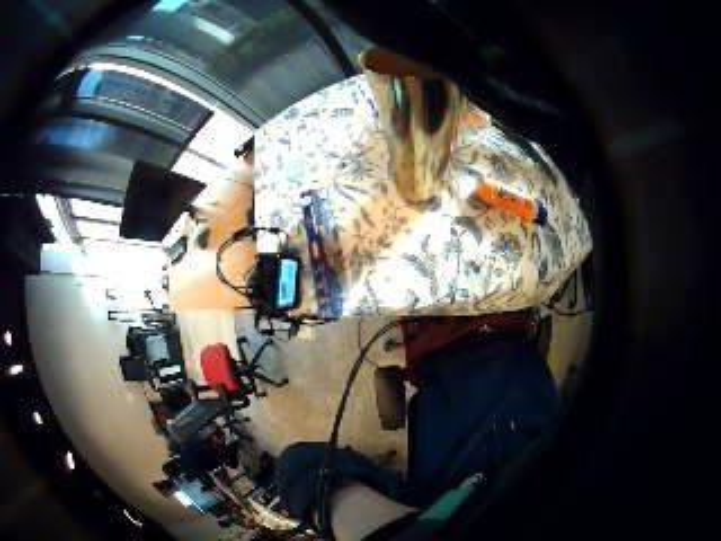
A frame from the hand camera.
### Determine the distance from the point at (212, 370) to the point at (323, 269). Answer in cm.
155.9 centimetres

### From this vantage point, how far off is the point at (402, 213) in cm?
35.2 centimetres

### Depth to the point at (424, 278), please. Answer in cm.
32.8 centimetres

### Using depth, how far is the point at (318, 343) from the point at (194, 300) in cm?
100.1 centimetres

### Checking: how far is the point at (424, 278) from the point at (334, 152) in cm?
41.7 centimetres

